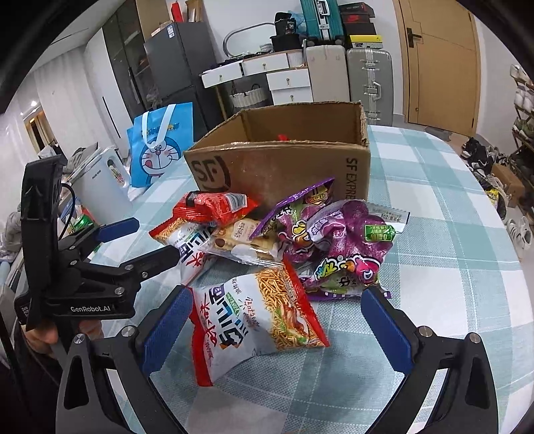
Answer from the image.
the on-screen vertical direction for getting the blue cartoon tote bag seen at 160,147 to the biscuit pack is down
Compared with the blue cartoon tote bag seen at 160,147, the open cardboard box seen at 277,164 sits to the right in the photo.
With the biscuit pack as reference, camera depth of the blue cartoon tote bag seen at 160,147: farther.
toward the blue cartoon tote bag seen at 160,147, the camera-relative depth direction for the open cardboard box seen at 277,164: farther
In terms of distance from the viewer, the red bag seen at 214,205 is, compared with the blue cartoon tote bag seen at 160,147, closer.
